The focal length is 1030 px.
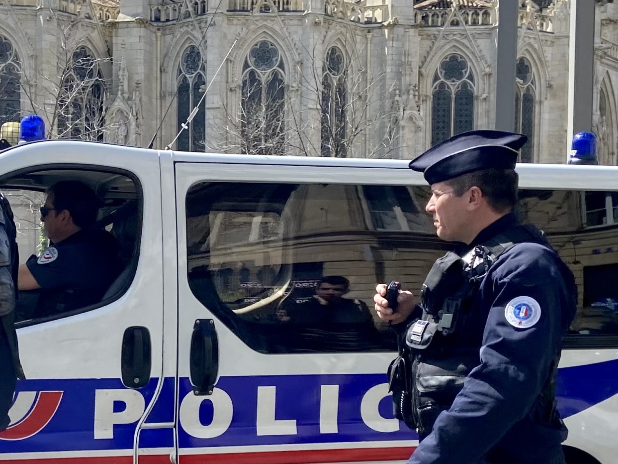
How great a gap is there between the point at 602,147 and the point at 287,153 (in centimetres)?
1579

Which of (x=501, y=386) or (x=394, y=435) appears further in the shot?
(x=394, y=435)

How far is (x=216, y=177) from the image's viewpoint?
429 centimetres

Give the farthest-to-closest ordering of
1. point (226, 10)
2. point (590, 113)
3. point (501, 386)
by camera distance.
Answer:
point (226, 10) → point (590, 113) → point (501, 386)

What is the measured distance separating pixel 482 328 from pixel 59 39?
1262 inches

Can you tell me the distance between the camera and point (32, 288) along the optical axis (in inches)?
157

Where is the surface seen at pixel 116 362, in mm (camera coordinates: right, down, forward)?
(-758, 513, 3996)

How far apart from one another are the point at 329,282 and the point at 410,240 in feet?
1.40

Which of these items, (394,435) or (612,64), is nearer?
(394,435)

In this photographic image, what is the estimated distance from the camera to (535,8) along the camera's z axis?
39742 millimetres

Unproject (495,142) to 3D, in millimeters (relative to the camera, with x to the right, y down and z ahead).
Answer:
(553, -272, 3182)

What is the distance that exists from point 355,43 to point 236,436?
107ft

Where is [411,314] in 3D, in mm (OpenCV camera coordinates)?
(346, 283, 3623)

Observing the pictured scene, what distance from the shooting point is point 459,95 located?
3721 cm

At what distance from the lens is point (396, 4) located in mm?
35767

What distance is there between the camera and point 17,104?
33.3 metres

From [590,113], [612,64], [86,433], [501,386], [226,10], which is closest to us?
[501,386]

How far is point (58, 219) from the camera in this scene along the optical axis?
170 inches

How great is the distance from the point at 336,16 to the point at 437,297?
3301 centimetres

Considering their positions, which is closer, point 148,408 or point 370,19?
point 148,408

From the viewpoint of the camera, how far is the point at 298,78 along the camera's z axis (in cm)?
3419

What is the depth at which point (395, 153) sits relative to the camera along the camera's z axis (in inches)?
1407

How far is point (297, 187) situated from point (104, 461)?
1398 mm
